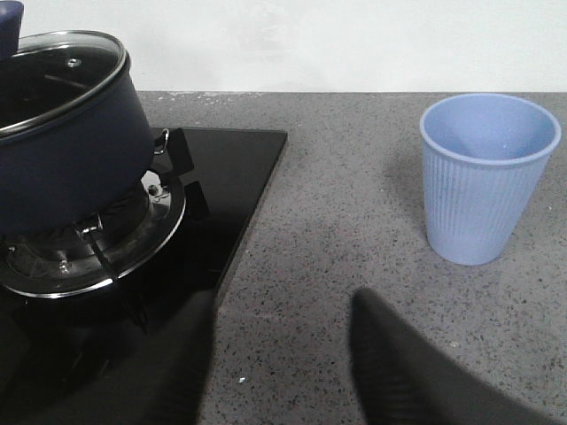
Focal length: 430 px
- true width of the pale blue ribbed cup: 7.5 cm
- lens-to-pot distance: 29.0 cm
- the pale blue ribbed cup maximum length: 11.9 cm
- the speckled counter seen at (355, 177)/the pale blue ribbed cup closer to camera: The pale blue ribbed cup
